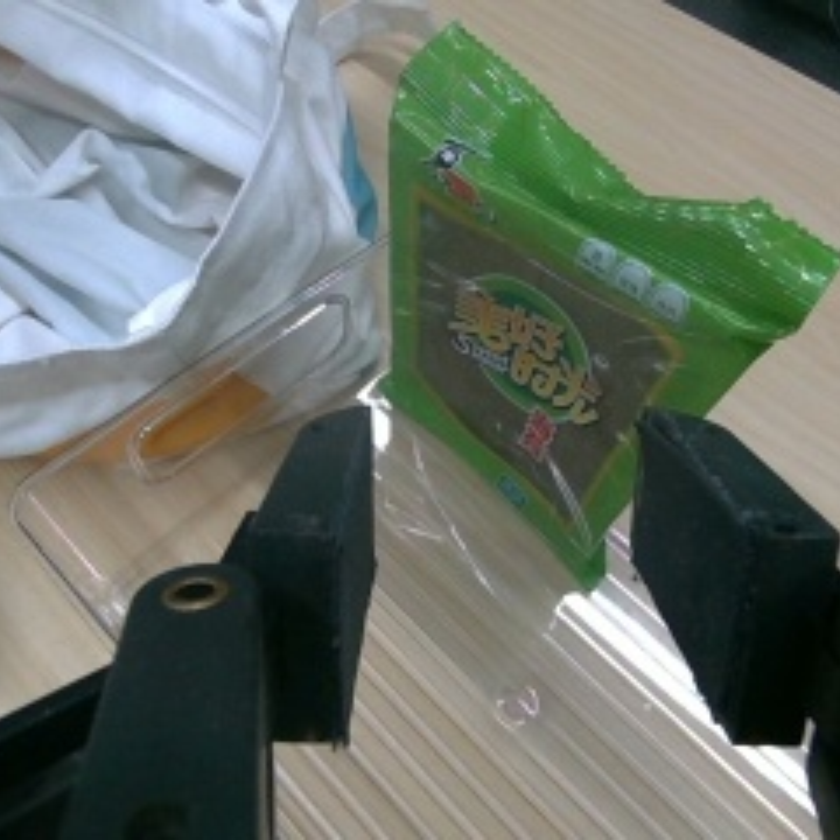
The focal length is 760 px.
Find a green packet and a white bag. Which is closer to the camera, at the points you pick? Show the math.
Green packet: pixel (593, 299), depth ≈ 18.3 cm
White bag: pixel (15, 204), depth ≈ 31.3 cm
Compare the depths: 18.3 < 31.3
Answer: green packet
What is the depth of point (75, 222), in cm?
31.8
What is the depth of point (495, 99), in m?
0.187
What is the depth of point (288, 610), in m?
0.075
